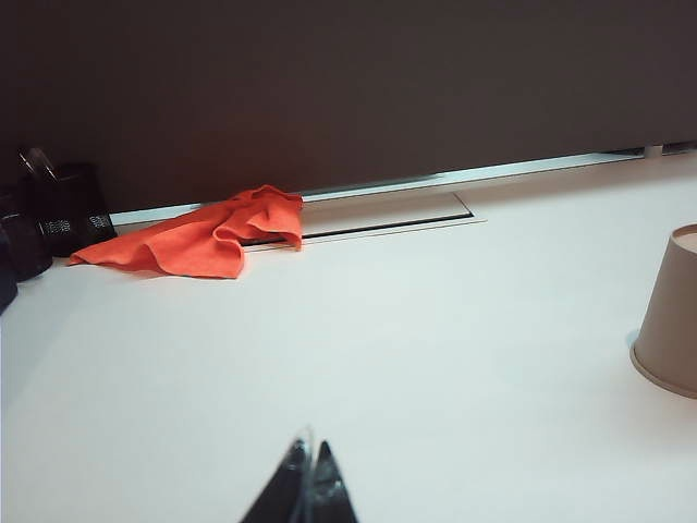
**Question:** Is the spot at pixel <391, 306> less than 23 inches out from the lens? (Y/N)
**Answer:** Y

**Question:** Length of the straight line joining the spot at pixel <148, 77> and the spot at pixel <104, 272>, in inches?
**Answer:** 9.6 inches

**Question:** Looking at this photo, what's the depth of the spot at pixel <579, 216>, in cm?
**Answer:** 57.7 centimeters

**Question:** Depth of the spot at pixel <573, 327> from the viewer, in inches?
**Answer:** 15.3 inches

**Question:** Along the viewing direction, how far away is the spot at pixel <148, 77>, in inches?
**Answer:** 23.9 inches

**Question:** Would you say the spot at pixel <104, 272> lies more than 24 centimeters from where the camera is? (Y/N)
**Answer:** Y

